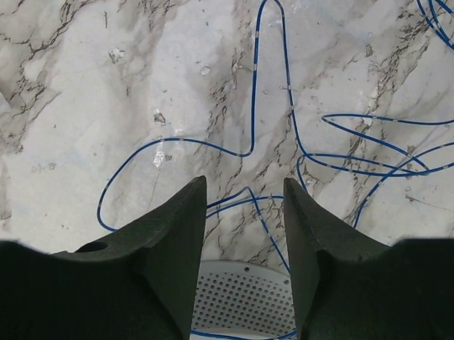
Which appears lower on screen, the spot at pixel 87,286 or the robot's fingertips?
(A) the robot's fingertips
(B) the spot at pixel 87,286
B
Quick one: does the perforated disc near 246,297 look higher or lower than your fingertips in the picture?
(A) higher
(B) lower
B
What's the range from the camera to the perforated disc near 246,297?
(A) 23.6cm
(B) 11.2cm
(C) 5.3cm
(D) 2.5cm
A
